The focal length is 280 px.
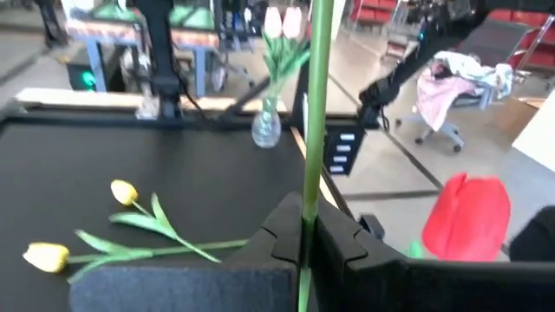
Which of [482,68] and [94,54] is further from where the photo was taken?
[482,68]

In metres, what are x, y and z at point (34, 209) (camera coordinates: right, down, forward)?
(-0.412, 0.086, 0.468)

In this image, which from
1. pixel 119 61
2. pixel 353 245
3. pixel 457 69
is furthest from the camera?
pixel 457 69

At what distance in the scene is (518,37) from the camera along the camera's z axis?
2497mm

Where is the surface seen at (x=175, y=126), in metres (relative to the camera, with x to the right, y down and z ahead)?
(-0.274, -0.083, 0.743)

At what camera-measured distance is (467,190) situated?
127mm

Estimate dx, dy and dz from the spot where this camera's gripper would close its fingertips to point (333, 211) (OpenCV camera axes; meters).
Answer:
(0.006, -0.003, -0.023)

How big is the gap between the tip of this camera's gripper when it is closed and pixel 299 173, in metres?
0.549

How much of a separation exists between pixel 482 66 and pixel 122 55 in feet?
9.750

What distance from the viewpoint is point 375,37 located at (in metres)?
5.687

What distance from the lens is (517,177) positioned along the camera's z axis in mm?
2411

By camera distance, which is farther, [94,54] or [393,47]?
[393,47]

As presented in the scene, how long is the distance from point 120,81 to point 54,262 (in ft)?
6.984

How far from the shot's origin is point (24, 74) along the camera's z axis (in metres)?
2.724

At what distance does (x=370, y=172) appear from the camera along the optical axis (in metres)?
2.168

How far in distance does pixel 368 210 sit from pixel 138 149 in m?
1.526

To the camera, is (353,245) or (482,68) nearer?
(353,245)

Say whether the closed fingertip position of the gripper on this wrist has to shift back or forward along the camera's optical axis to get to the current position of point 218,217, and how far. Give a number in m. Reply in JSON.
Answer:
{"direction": "forward", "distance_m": 0.403}

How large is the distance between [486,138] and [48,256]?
366.5cm

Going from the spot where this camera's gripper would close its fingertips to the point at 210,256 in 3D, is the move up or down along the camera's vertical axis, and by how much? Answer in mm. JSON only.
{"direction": "down", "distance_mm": 135}

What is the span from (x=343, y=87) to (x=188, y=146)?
10.602 feet

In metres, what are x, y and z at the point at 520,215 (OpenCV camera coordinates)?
(1.721, 0.406, 1.981)

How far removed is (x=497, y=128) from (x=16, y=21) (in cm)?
643.3

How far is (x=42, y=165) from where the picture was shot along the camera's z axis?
553 mm

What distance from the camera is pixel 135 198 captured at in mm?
519

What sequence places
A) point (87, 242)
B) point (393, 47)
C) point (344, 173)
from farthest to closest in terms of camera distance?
point (393, 47) > point (344, 173) > point (87, 242)

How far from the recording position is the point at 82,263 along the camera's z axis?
1.323ft
